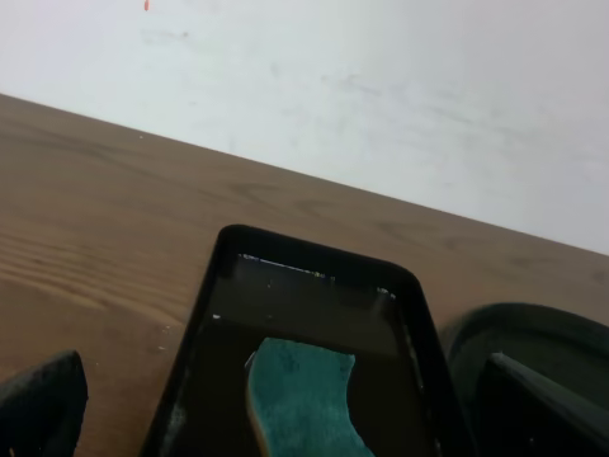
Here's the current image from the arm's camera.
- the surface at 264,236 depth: 14.6 in
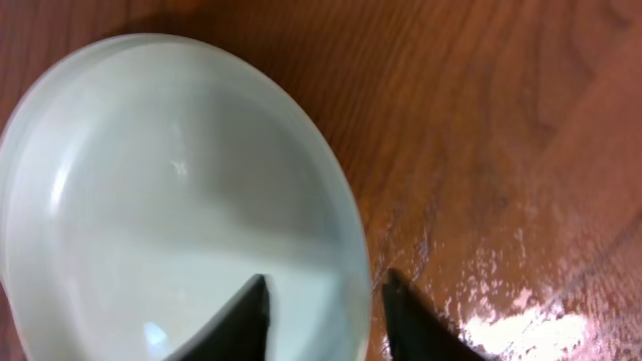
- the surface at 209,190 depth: 6.4 in
